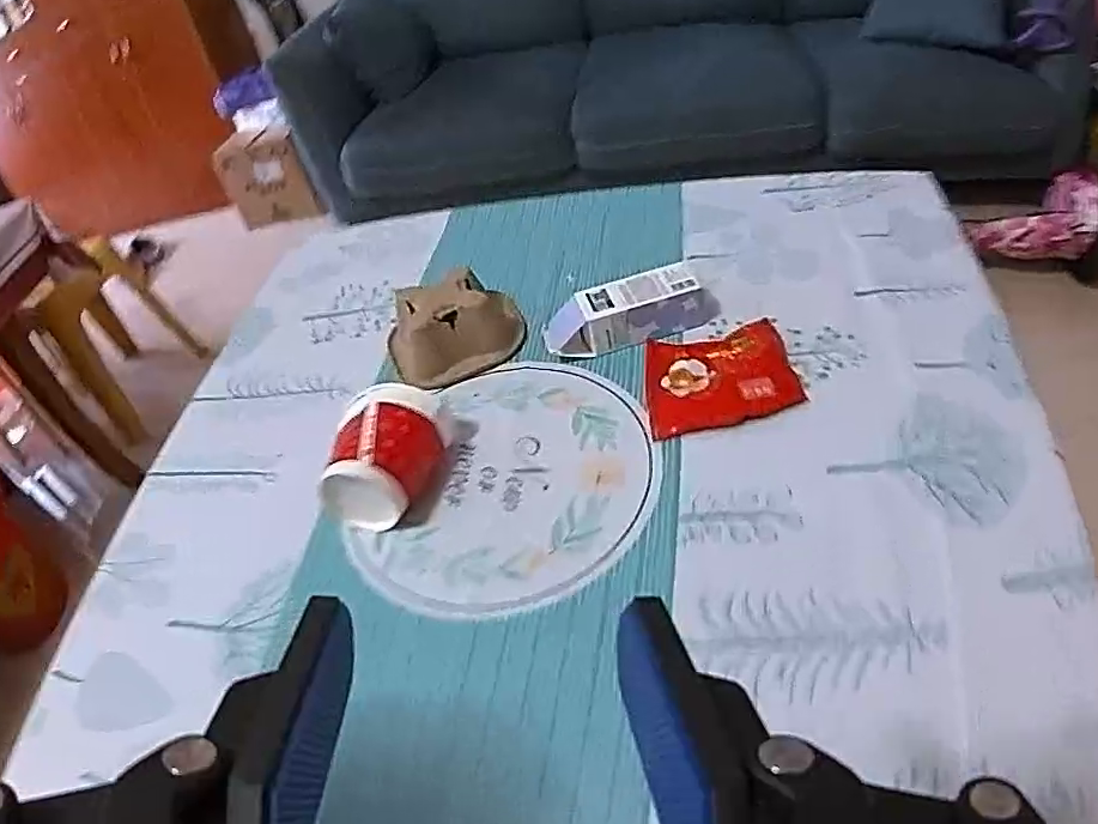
width of the cup more than 0.042 metres?
yes
Horizontally, relative to the red snack bag at (704, 385), is the cup left or right in the picture?
left
